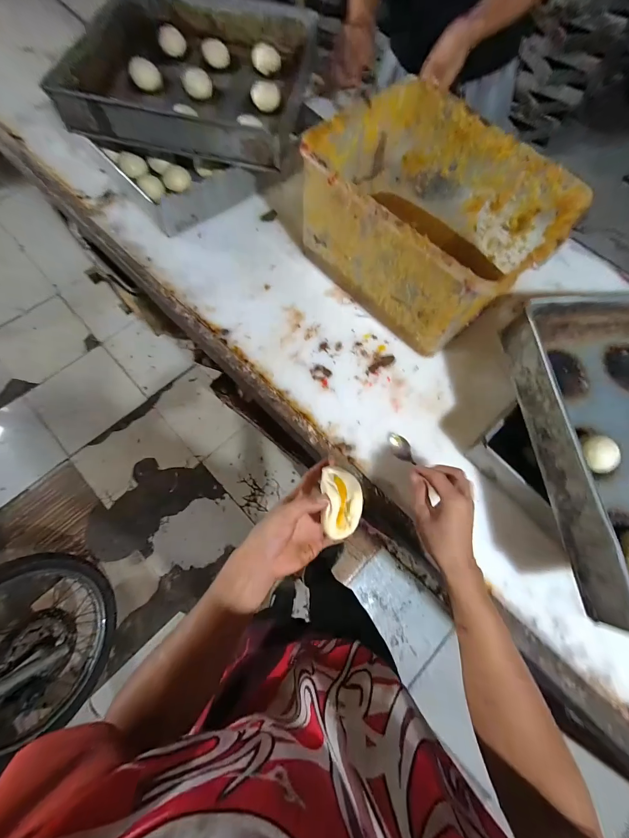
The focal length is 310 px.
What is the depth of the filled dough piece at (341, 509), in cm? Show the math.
Endpoints: (335, 465), (338, 543)
True size ~ 8.5 cm
Apparent size = sqrt((338 - 335)**2 + (543 - 465)**2) = 78 px
Distance = focal length * true size / apparent size = 310 * 8.5 / 78 = 33.8 cm
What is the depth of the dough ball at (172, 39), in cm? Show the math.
Endpoints: (172, 25), (172, 58)
True size ~ 7.1 cm
Apparent size = 58 - 25 = 33 px
Distance = focal length * true size / apparent size = 310 * 7.1 / 33 = 66.7 cm
